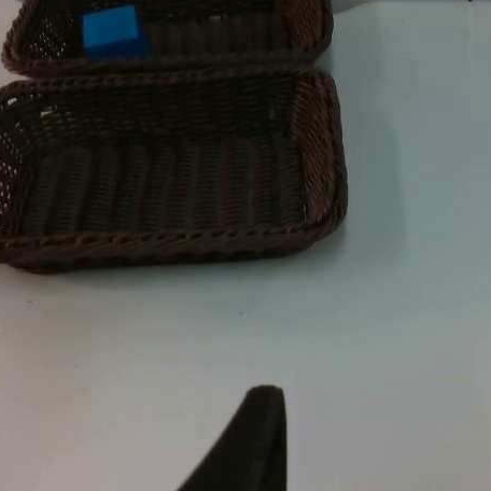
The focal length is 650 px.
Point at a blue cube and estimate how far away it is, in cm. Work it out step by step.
Location: (112, 30)
Edge pixels: (81, 33), (146, 31)
Size in pixels = sqrt((146 - 81)^2 + (33 - 31)^2) = 65 px
Physical size ≈ 5.7 cm
Depth = focal length * physical size / size in pixels = 650 * 5.7 / 65 = 57.0 cm
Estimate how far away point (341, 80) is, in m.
0.65
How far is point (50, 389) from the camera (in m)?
0.44
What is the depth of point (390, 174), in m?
0.56
